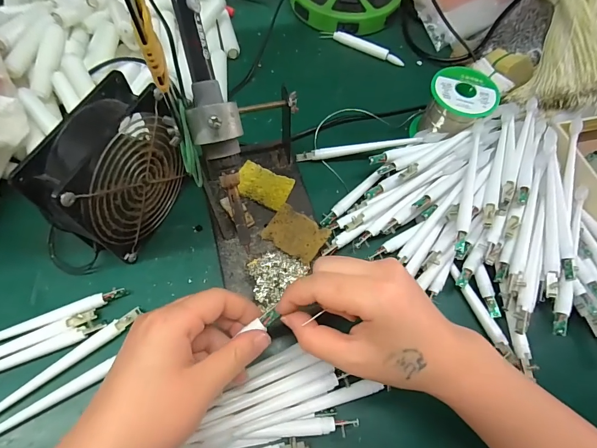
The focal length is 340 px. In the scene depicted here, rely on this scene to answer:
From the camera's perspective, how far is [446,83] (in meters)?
0.337

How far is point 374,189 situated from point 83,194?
9.83 inches

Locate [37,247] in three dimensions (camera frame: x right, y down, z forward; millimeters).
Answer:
(-246, 22, 315)

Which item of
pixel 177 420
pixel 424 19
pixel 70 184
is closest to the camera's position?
pixel 177 420

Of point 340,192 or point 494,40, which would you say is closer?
point 340,192

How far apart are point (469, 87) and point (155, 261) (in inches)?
14.00

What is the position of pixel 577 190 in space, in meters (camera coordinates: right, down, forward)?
(0.273, -0.033, 0.329)

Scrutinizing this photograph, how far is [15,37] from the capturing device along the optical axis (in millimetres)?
339

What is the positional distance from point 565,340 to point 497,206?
0.470ft

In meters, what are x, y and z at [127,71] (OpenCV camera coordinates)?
(-0.185, -0.164, 0.363)

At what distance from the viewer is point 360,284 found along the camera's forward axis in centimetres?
19.4

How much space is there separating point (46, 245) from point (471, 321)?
40.1cm

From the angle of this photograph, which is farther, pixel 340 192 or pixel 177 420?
pixel 340 192

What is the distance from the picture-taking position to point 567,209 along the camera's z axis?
0.310 metres

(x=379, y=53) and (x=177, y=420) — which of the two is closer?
(x=177, y=420)

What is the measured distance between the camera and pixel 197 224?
0.336m

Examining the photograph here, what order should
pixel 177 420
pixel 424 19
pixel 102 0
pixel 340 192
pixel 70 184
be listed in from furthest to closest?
1. pixel 424 19
2. pixel 102 0
3. pixel 340 192
4. pixel 70 184
5. pixel 177 420

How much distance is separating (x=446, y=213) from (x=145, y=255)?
289 millimetres

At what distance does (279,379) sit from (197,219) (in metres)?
0.169

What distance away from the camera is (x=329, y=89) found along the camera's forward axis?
16.84 inches

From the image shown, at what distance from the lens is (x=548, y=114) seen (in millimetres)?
387

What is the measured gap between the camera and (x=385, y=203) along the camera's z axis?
1.069ft

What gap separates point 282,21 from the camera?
0.467 meters
